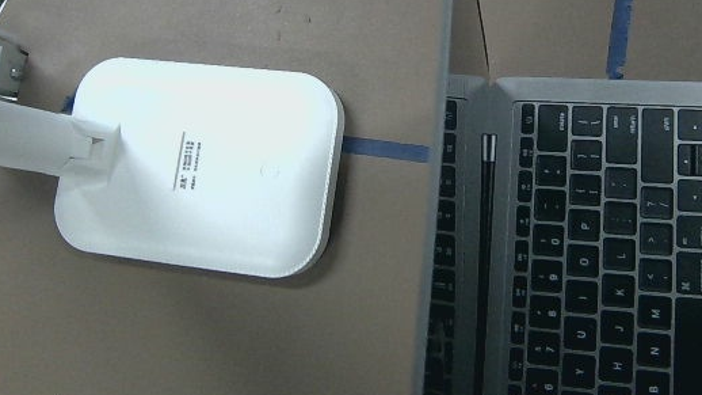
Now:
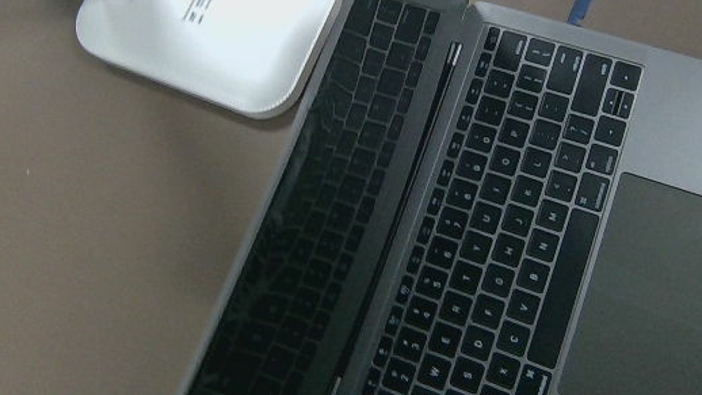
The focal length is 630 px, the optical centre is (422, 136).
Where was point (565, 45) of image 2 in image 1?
[614, 105]
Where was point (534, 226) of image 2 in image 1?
[638, 329]
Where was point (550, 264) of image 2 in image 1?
[669, 369]
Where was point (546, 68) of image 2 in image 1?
[600, 138]
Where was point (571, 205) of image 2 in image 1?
[673, 295]
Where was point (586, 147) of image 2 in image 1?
[671, 222]
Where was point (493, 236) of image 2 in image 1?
[595, 353]
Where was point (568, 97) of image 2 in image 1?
[634, 167]
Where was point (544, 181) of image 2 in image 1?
[634, 274]
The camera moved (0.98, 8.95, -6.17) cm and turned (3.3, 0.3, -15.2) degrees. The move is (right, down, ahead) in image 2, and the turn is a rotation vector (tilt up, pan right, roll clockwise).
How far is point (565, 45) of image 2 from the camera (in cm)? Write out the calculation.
Match in image 1: (614, 105)
Lens distortion: small
Corrected for the turn = (614, 105) rotated by (-3.3, -0.3, 15.2) degrees = (607, 192)
Parallax in y = 192 − 45 = 147 px
Pixels from centre = 192 − 136 = 56 px
Depth = (focal length × move down − pixels from centre × move ahead) ÷ parallax = (630 × 8.95 − 56 × (-6.17)) ÷ 147 = (5638.5 − (-345.52)) ÷ 147 = 5984.02 ÷ 147 = 40.7 cm
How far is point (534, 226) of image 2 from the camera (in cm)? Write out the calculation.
Match in image 1: (638, 329)
Lens distortion: small
Corrected for the turn = (638, 329) rotated by (-3.3, -0.3, 15.2) degrees = (575, 420)
Parallax in y = 420 − 226 = 194 px
Pixels from centre = 420 − 136 = 284 px
Depth = (focal length × move down − pixels from centre × move ahead) ÷ parallax = (630 × 8.95 − 284 × (-6.17)) ÷ 194 = (5638.5 − (-1752.28)) ÷ 194 = 7390.78 ÷ 194 = 38.1 cm
